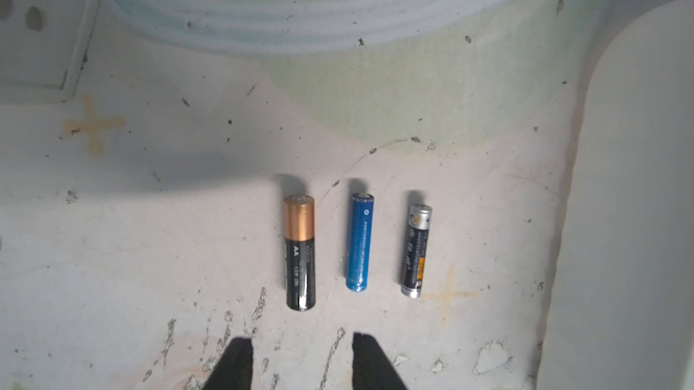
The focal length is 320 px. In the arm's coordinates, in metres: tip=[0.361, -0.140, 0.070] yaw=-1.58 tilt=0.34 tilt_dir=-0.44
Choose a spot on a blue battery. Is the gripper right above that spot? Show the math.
Blue battery: at (364, 200)
Where the gripper would land: (288, 259)
Offset right in the picture ≈ 0.035 m
Offset up in the picture ≈ 0.022 m
Picture right, in the arm's axes = (cos(yaw), sin(yaw)) = (cos(-1.58), sin(-1.58)) = (-0.009, -1.000)
Picture up, in the arm's axes = (-sin(yaw), cos(yaw)) = (1.000, -0.009)
Move = offset right * picture right + offset up * picture up = 0.035 * (-0.009, -1.000) + 0.022 * (1.000, -0.009) = (0.022, -0.035) m
New position = tip + move = (0.361, -0.140) + (0.022, -0.035) = (0.383, -0.175) m
Distance to move = sqrt(0.022^2 + (-0.035)^2) = 0.041 m
Lined up (within 0.02 m)? 0.041 >= 0.02, so no
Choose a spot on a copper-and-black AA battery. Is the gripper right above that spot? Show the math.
Copper-and-black AA battery: at (297, 204)
Where the gripper would land: (288, 259)
Offset right in the picture ≈ 0.004 m
Offset up in the picture ≈ 0.023 m
Picture right, in the arm's axes = (cos(yaw), sin(yaw)) = (cos(-1.58), sin(-1.58)) = (-0.009, -1.000)
Picture up, in the arm's axes = (-sin(yaw), cos(yaw)) = (1.000, -0.009)
Move = offset right * picture right + offset up * picture up = 0.004 * (-0.009, -1.000) + 0.023 * (1.000, -0.009) = (0.023, -0.004) m
New position = tip + move = (0.361, -0.140) + (0.023, -0.004) = (0.384, -0.144) m
Distance to move = sqrt(0.023^2 + (-0.004)^2) = 0.023 m
Lined up (within 0.02 m)? 0.023 >= 0.02, so no
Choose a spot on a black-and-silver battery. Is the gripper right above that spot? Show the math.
Black-and-silver battery: at (420, 212)
Where the gripper would land: (288, 259)
Offset right in the picture ≈ 0.063 m
Offset up in the picture ≈ 0.016 m
Picture right, in the arm's axes = (cos(yaw), sin(yaw)) = (cos(-1.58), sin(-1.58)) = (-0.009, -1.000)
Picture up, in the arm's axes = (-sin(yaw), cos(yaw)) = (1.000, -0.009)
Move = offset right * picture right + offset up * picture up = 0.063 * (-0.009, -1.000) + 0.016 * (1.000, -0.009) = (0.015, -0.063) m
New position = tip + move = (0.361, -0.140) + (0.015, -0.063) = (0.376, -0.203) m
Distance to move = sqrt(0.015^2 + (-0.063)^2) = 0.065 m
Lined up (within 0.02 m)? 0.065 >= 0.02, so no
